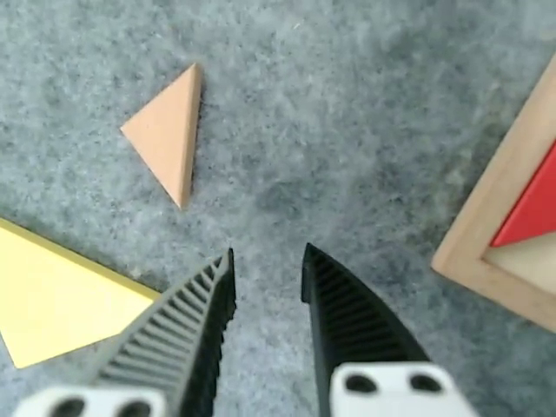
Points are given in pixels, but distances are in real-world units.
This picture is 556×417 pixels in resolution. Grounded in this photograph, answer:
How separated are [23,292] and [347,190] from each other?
0.136 meters

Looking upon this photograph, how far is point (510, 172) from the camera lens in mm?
123

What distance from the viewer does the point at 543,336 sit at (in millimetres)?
139

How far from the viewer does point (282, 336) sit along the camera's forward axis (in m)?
0.155

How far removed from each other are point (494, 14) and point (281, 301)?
0.121 meters

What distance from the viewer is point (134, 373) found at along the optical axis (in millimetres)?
80

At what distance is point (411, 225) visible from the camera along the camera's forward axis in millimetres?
142

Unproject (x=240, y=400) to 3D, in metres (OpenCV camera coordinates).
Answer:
(-0.012, 0.080, 0.163)

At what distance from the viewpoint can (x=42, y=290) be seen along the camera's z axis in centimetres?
16.1

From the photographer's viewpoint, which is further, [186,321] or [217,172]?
[217,172]

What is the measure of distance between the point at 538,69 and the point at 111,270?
6.66 inches

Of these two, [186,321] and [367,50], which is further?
[367,50]

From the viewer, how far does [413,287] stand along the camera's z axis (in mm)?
145

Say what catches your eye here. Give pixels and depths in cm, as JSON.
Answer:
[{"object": "yellow triangle", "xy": [61, 300], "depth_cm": 16.0}, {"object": "tan triangle", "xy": [169, 130], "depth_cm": 14.7}]

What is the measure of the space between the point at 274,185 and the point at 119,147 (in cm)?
6.3

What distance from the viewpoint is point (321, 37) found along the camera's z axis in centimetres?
13.6

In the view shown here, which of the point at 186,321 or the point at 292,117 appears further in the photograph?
the point at 292,117

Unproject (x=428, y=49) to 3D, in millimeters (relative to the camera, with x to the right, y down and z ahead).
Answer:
(52, -52, 130)
